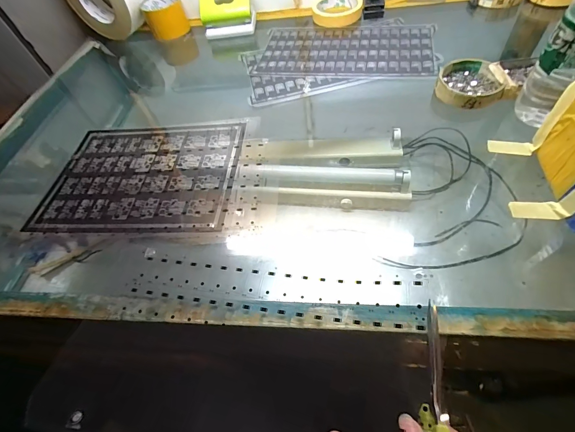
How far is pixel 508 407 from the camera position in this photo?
809mm

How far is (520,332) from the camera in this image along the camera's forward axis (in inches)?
9.50

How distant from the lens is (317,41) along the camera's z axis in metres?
0.536

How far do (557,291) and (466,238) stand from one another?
0.433 feet

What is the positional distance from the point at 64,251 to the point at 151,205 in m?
0.302

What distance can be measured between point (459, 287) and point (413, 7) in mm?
554

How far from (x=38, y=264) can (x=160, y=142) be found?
13.53 inches

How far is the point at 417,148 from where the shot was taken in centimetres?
57.8

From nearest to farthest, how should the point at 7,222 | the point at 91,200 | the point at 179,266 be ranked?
the point at 179,266, the point at 91,200, the point at 7,222

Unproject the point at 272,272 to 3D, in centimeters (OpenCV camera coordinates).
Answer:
(-1.5, 5.5, 29.2)

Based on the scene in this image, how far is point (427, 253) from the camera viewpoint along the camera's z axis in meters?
0.461

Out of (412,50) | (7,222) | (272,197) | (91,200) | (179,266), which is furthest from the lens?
(7,222)

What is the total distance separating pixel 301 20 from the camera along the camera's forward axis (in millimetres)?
640

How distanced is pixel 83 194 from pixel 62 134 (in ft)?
1.306

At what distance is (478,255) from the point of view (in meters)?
0.449

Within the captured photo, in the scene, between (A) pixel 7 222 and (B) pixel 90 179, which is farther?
(A) pixel 7 222

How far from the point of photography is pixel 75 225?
1.180 feet

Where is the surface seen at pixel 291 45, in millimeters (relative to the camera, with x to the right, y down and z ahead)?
(7, -316, 542)

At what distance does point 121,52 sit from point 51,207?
0.503m

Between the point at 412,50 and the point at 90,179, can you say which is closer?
the point at 90,179

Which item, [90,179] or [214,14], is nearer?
[90,179]

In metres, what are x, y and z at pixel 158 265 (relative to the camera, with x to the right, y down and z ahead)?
(-0.133, 0.051, 0.313)

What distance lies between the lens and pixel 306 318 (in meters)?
0.267
